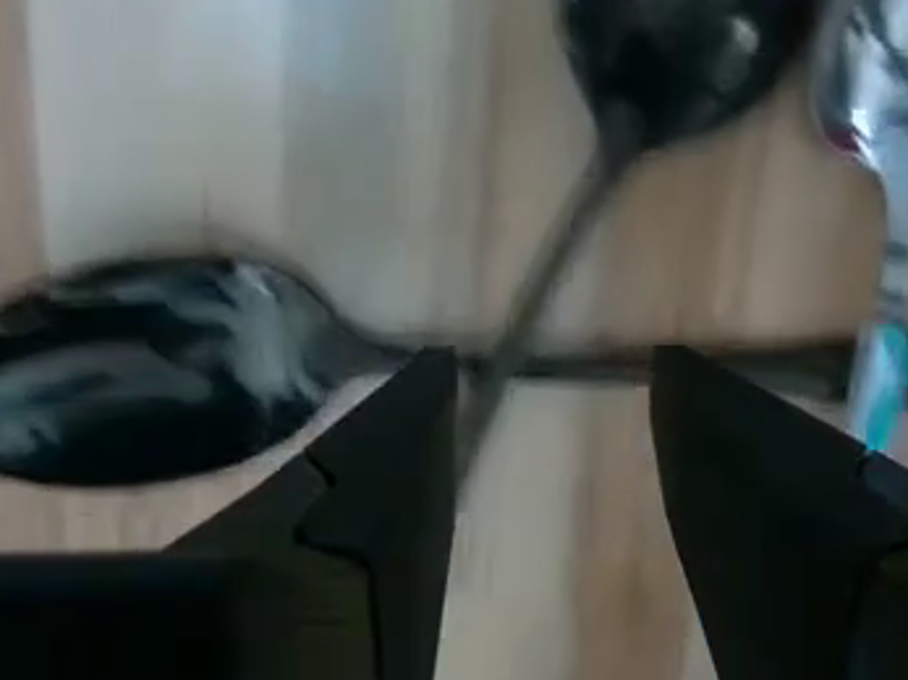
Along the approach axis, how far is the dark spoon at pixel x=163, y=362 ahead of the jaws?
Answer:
1.1 inches
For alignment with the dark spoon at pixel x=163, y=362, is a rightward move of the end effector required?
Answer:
No
